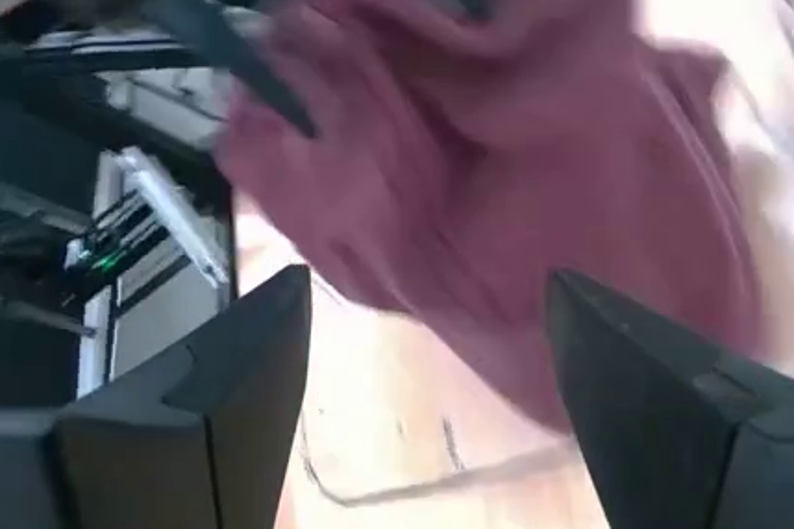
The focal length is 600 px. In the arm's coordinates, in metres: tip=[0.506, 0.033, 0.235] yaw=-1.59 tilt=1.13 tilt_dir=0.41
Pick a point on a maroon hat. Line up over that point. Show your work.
Maroon hat: pixel (528, 204)
Spot straight below the gripper: (765, 482)
Gap right in the picture ≈ -0.017 m
Gap up in the picture ≈ 0.075 m
Picture right, in the arm's axes = (cos(yaw), sin(yaw)) = (cos(-1.59), sin(-1.59)) = (-0.019, -1.000)
Picture up, in the arm's axes = (-sin(yaw), cos(yaw)) = (1.000, -0.019)
Move = gap right * picture right + gap up * picture up = -0.017 * (-0.019, -1.000) + 0.075 * (1.000, -0.019) = (0.075, 0.016) m
Goal = tip + move = (0.506, 0.033) + (0.075, 0.016) = (0.581, 0.049) m
Distance to move = sqrt(0.075^2 + 0.016^2) = 0.077 m
Lined up already (within 0.02 m)? 0.077 >= 0.02, so no
